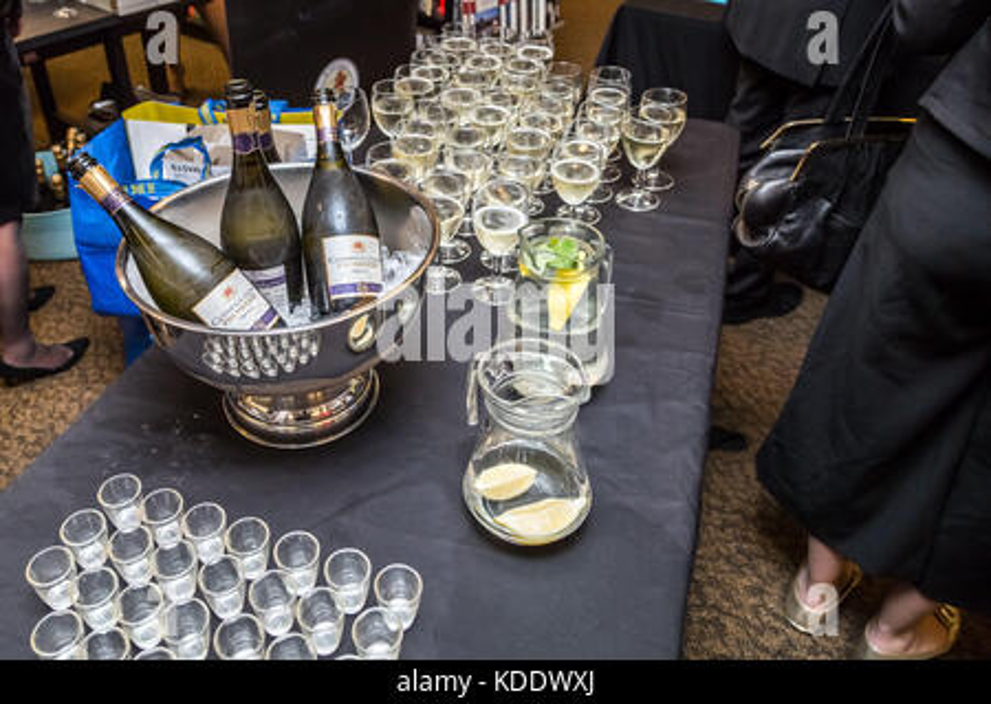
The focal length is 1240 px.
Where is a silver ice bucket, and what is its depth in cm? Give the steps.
Position in the image: (296, 355)
Edges: (199, 379), (439, 238)
Apparent size = sqrt((439 - 199)**2 + (379 - 238)**2) = 278 px
True size ~ 29.9 cm
Depth = focal length * true size / apparent size = 1240 * 29.9 / 278 = 133.4 cm
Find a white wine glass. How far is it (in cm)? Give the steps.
Position in the image: (498, 234)
Edges: (492, 304), (503, 179)
Apparent size = sqrt((503 - 492)**2 + (304 - 179)**2) = 125 px
True size ~ 16.3 cm
Depth = focal length * true size / apparent size = 1240 * 16.3 / 125 = 161.7 cm
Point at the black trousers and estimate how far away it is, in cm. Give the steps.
Position in the image: (754, 128)
Edges: (743, 302), (774, 73)
Apparent size = sqrt((774 - 743)**2 + (302 - 73)**2) = 231 px
True size ~ 46.7 cm
Depth = focal length * true size / apparent size = 1240 * 46.7 / 231 = 250.7 cm
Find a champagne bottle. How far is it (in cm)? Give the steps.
Position in the image: (258, 212)
Edges: (230, 82), (285, 315)
Apparent size = sqrt((285 - 230)**2 + (315 - 82)**2) = 239 px
True size ~ 28.2 cm
Depth = focal length * true size / apparent size = 1240 * 28.2 / 239 = 146.3 cm
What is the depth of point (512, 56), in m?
2.01
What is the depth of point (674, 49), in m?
2.77
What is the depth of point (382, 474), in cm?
137.7
